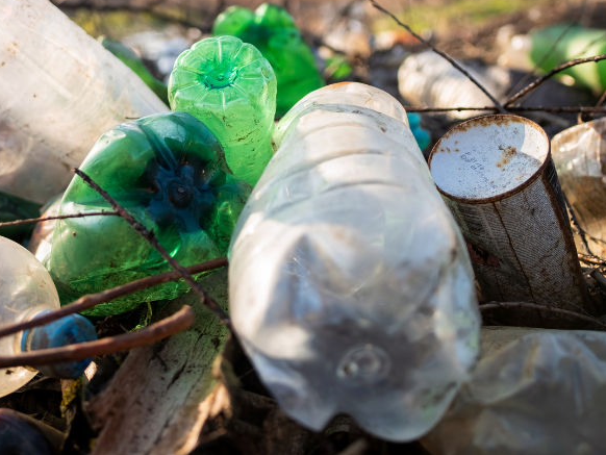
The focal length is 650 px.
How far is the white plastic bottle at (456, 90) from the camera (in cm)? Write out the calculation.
Endpoints: (398, 69), (492, 106)
True size ~ 12.6 cm
Size in the image = sqrt((492 - 398)**2 + (106 - 69)**2) = 101 px
Distance from the camera = focal length * true size / size in the image = 650 * 12.6 / 101 = 81.1 cm
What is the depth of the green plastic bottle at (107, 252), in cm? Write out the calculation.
Endpoints: (61, 199), (247, 198)
True size ~ 11.0 cm
Size in the image = sqrt((247 - 61)**2 + (199 - 198)**2) = 186 px
Distance from the camera = focal length * true size / size in the image = 650 * 11.0 / 186 = 38.4 cm
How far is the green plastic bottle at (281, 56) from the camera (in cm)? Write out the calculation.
Endpoints: (229, 6), (301, 98)
True size ~ 11.7 cm
Size in the image = sqrt((301 - 229)**2 + (98 - 6)**2) = 117 px
Distance from the camera = focal length * true size / size in the image = 650 * 11.7 / 117 = 65.0 cm
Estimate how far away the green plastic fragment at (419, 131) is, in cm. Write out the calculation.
Endpoints: (411, 112), (427, 147)
True size ~ 3.4 cm
Size in the image = sqrt((427 - 411)**2 + (147 - 112)**2) = 38 px
Distance from the camera = focal length * true size / size in the image = 650 * 3.4 / 38 = 58.2 cm
